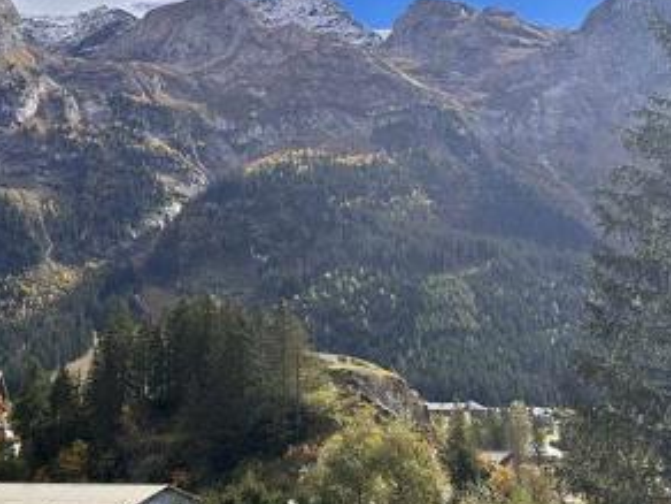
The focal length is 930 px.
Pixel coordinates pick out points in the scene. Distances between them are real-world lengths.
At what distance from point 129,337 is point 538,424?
35.3 meters

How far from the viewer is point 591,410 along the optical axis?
13398mm

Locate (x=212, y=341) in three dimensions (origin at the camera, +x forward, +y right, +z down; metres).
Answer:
(62.79, -8.38, 6.07)

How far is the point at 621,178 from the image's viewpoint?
14.2m

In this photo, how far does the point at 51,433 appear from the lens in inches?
2463

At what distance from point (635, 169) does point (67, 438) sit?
181ft

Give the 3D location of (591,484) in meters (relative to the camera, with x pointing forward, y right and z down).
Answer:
(13.20, 3.54, 3.23)

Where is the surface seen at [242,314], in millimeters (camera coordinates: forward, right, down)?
(64511, -6526, 4315)

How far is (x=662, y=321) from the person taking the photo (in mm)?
12900

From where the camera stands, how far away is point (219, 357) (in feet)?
202

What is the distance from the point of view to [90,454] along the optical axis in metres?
61.9

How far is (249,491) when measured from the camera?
115ft

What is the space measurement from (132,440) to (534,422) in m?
35.7

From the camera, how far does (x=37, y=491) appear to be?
156 ft

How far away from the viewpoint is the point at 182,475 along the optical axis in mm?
59486
